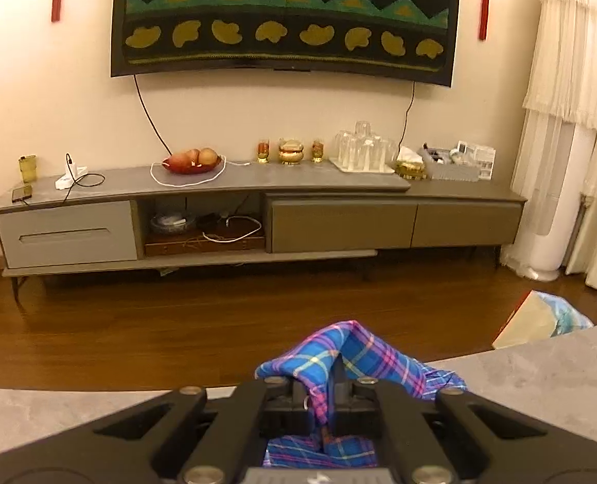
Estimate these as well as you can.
> Give me the range from the camera to pixel (105, 288). No need to be exact.
1.5 metres
> Give me the range from the camera to pixel (159, 108). No need to be exact.
1.5 metres
> Give me the range from the camera to pixel (176, 243). No need to be exact.
1.4 metres
> Give me the range from the camera to pixel (385, 94). No need to be exact.
1.6 metres
